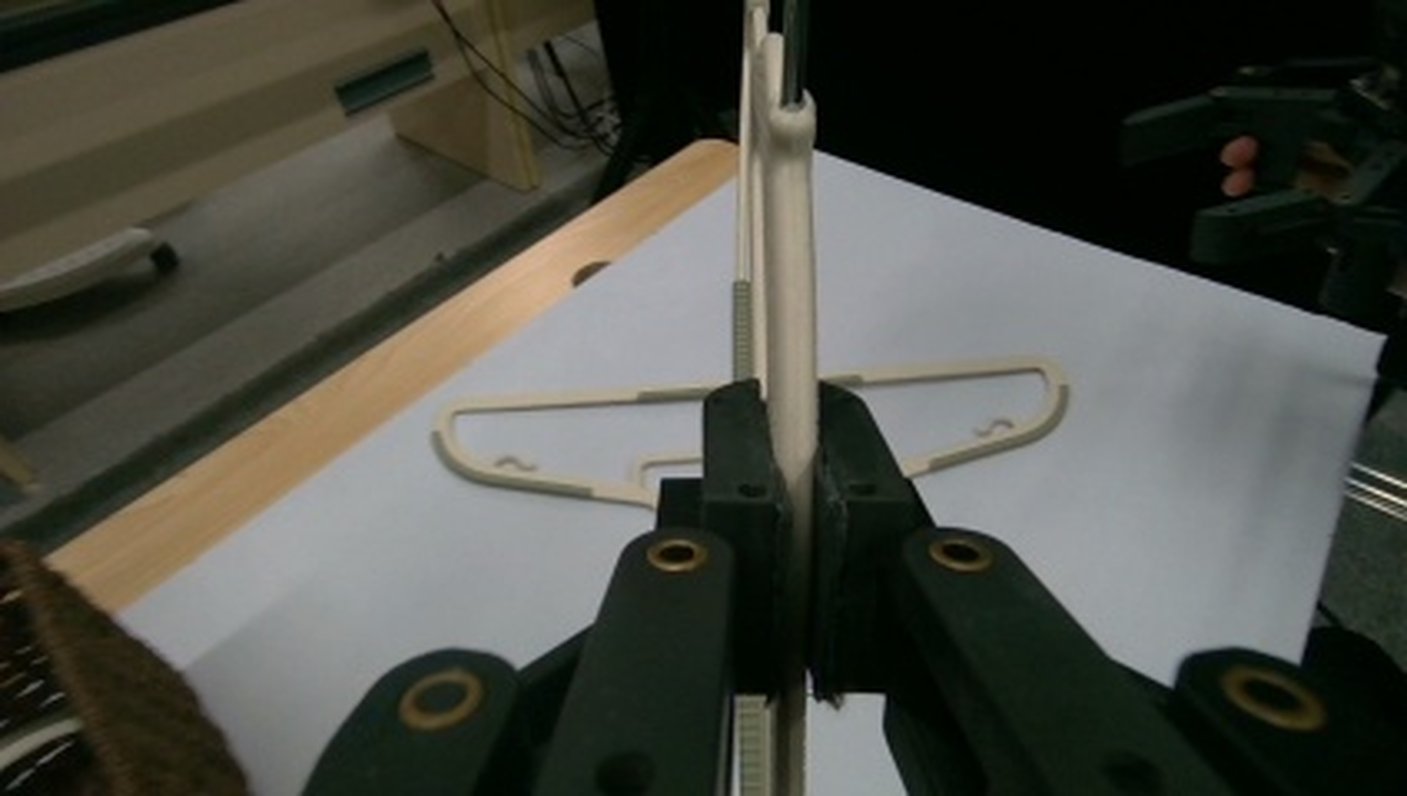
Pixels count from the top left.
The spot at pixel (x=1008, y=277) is 0.0 inches above the table.
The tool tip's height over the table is 10.3 inches.
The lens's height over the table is 13.8 inches.
